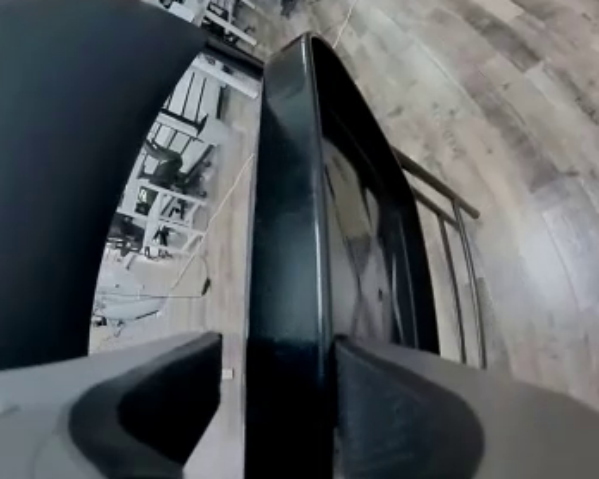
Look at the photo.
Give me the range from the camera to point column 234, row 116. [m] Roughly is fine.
Approximately 2.34 m.
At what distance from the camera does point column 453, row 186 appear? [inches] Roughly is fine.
Somewhere near 29 in.
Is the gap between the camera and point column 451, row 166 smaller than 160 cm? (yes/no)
yes
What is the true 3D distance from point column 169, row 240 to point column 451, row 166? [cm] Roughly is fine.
Close to 296 cm.
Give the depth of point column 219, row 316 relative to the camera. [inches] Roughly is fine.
66 in, roughly.
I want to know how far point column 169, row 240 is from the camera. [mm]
Depth: 2881 mm.
